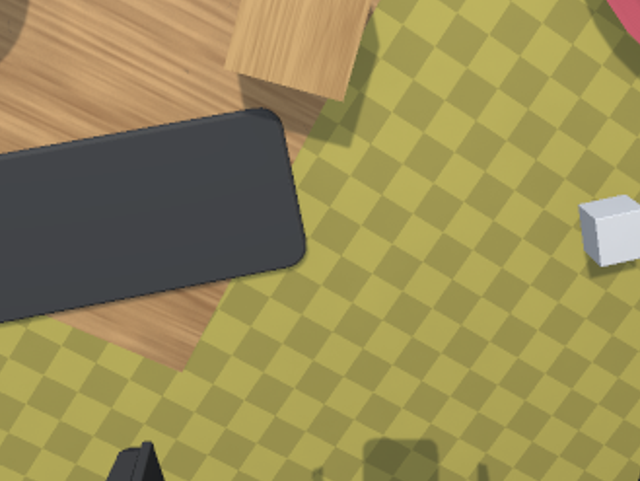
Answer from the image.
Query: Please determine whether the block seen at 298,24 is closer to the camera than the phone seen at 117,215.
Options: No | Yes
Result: Yes
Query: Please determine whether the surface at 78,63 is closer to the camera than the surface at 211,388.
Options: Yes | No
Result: Yes
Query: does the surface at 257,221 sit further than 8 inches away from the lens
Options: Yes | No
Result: Yes
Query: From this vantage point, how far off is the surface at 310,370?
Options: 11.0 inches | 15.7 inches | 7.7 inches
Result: 15.7 inches
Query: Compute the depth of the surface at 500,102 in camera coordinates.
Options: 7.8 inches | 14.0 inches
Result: 14.0 inches
